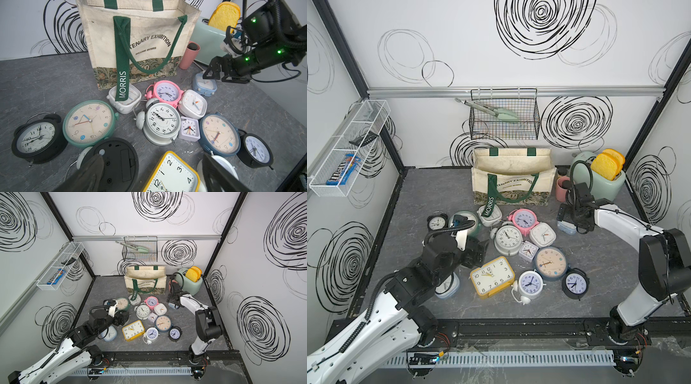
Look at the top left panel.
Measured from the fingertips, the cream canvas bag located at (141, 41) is 29cm away.
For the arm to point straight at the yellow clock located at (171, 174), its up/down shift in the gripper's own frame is 18cm down.
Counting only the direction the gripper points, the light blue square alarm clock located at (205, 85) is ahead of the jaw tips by 36cm.
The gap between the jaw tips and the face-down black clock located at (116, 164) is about 18cm.
